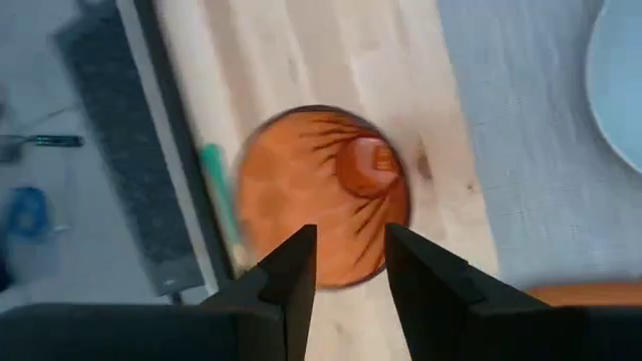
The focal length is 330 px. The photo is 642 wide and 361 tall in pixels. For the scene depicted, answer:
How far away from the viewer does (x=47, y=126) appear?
1549mm

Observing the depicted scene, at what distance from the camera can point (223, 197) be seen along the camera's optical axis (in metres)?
0.354

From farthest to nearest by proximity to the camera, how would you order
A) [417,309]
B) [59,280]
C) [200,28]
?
[59,280] > [200,28] > [417,309]

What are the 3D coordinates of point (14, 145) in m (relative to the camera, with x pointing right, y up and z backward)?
(-1.569, 0.191, -1.632)

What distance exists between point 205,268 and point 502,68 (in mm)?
346

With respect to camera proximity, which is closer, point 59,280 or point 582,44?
point 582,44

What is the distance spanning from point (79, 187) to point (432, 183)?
70.18 inches

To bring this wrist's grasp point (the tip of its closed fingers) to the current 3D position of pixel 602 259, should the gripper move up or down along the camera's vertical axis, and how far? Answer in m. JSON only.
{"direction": "down", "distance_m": 0.042}

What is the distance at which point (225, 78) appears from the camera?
0.330m

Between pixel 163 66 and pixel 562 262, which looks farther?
pixel 163 66

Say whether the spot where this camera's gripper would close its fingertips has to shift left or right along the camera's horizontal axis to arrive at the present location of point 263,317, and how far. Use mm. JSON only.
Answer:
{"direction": "left", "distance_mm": 19}

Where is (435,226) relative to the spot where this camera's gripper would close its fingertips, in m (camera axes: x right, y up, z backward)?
(0.091, -0.019, -0.183)

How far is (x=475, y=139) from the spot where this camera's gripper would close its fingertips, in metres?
0.208

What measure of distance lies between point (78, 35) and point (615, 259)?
90.1 centimetres

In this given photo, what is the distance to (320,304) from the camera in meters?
0.340

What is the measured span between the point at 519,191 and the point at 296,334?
262 mm

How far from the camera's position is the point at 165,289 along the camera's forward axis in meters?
0.690

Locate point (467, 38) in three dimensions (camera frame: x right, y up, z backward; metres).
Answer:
(0.117, 0.117, -0.261)

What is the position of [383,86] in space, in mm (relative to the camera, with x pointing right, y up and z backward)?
(53, 85, -286)

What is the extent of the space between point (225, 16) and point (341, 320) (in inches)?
12.94

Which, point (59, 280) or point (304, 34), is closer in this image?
point (304, 34)

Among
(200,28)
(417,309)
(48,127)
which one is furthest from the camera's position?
(48,127)

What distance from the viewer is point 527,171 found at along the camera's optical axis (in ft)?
0.865

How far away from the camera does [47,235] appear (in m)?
1.664

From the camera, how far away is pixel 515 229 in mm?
273

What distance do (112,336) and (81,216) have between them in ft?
6.323

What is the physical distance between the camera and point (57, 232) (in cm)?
163.8
